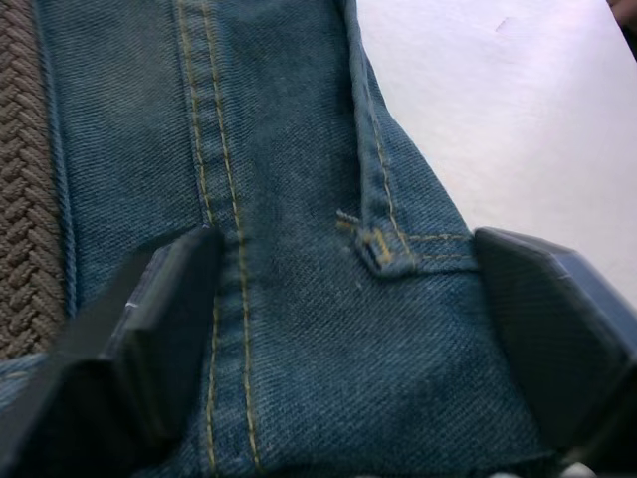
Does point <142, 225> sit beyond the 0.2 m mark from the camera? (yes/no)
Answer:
no
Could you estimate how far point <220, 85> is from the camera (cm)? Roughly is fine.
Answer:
11 cm
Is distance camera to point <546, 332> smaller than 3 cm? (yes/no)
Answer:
no
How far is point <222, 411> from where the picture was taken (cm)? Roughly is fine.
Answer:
7 cm
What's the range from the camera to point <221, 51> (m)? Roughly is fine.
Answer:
0.12 m
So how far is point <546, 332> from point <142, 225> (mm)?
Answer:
89 mm
